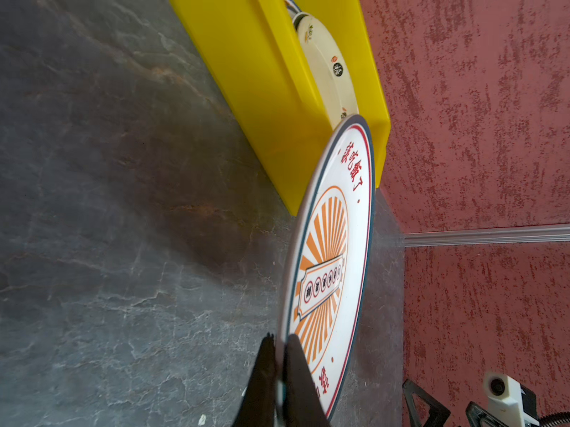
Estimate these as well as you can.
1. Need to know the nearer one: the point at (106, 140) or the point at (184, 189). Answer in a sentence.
Of the point at (184, 189) and the point at (106, 140), the one nearer the lens is the point at (106, 140).
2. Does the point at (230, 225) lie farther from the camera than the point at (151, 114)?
yes
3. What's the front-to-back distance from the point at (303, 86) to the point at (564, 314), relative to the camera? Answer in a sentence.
Seen from the camera, the point at (564, 314) lies further off than the point at (303, 86) by about 40.6 cm.
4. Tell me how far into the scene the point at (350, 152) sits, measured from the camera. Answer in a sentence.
From the lens, the point at (350, 152) is about 15.8 cm away.
